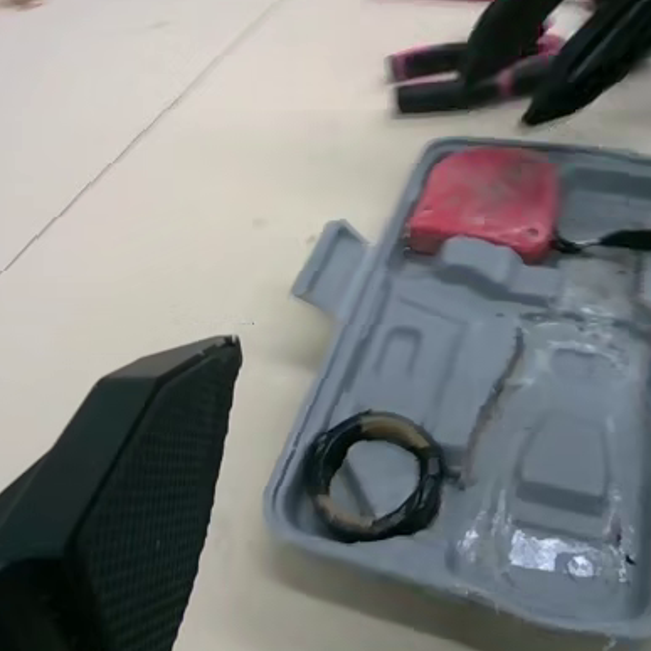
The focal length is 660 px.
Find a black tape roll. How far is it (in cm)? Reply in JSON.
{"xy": [330, 448], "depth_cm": 21.2}
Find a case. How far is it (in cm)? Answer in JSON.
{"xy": [584, 507], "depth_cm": 19.8}
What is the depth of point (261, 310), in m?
0.283
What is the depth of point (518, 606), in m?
0.172
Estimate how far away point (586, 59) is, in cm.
25.1
